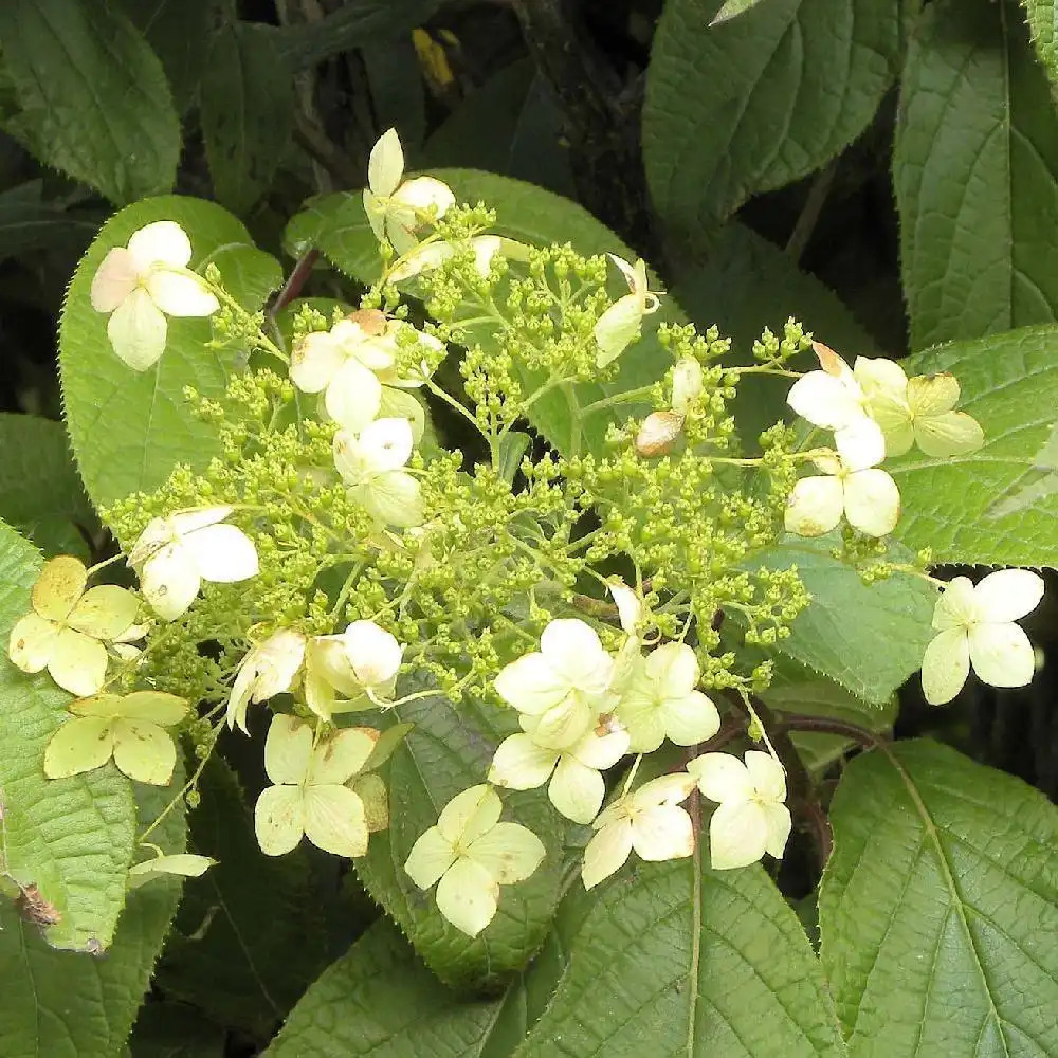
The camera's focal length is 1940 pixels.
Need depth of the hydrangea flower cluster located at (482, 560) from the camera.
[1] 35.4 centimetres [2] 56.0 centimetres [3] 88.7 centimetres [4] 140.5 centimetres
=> [1] 35.4 centimetres
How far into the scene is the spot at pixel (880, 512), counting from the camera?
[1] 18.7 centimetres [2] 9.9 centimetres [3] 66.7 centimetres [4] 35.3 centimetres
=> [4] 35.3 centimetres
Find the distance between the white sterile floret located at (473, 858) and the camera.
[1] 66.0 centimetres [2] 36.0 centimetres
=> [2] 36.0 centimetres
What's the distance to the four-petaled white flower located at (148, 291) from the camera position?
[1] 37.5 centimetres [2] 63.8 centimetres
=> [1] 37.5 centimetres
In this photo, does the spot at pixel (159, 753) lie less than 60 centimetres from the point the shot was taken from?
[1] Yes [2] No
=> [1] Yes
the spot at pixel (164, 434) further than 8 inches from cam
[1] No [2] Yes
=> [2] Yes
